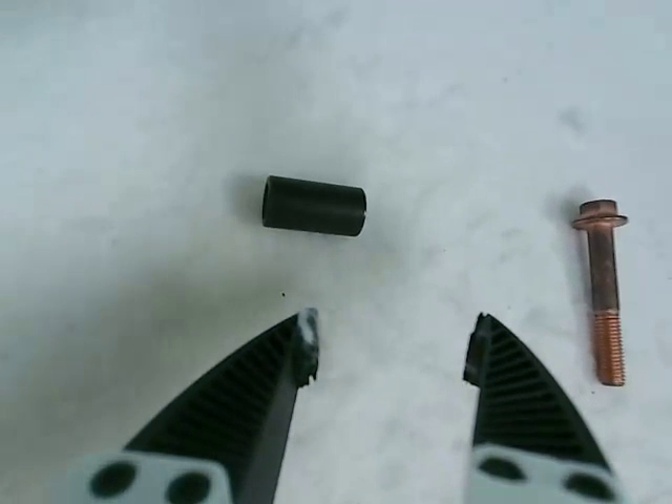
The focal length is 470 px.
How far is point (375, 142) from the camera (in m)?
0.193
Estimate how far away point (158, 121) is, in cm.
16.8
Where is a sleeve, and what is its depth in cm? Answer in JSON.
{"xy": [313, 206], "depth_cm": 16.3}
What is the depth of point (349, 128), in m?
0.191
